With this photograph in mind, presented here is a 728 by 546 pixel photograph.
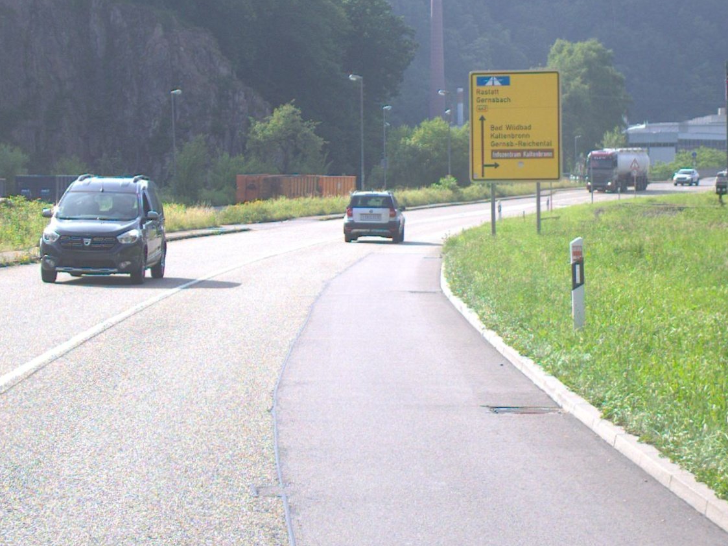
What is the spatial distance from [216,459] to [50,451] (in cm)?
108

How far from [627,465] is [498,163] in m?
47.9

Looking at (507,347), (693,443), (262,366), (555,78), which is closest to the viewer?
(693,443)

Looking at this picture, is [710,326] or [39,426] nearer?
[39,426]

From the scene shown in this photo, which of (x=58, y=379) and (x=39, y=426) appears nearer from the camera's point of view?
(x=39, y=426)

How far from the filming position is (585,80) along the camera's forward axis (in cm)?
5990

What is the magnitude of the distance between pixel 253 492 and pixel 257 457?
1.63m

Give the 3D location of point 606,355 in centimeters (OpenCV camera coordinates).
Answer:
(201, 68, 1861)

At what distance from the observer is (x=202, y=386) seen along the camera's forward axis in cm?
1844

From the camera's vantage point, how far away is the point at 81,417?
1557 centimetres

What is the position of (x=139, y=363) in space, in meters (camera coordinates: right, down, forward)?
(-2.09, 0.84, 20.70)

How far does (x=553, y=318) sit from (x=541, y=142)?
37088mm

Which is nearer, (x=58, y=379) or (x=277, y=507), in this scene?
(x=277, y=507)

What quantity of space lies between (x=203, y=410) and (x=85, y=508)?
17.4 ft

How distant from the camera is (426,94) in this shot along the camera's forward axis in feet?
199

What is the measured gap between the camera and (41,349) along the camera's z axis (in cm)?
2197

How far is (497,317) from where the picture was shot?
2687 centimetres

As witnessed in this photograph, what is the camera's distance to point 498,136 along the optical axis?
60783mm

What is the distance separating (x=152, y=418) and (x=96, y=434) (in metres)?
1.12

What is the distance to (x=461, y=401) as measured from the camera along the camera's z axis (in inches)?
683

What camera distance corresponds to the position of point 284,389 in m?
18.3

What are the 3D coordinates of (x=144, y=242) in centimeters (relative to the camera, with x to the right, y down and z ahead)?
(-372, -50, 3755)

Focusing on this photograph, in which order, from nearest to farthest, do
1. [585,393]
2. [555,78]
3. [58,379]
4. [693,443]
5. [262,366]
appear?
[693,443] → [585,393] → [58,379] → [262,366] → [555,78]
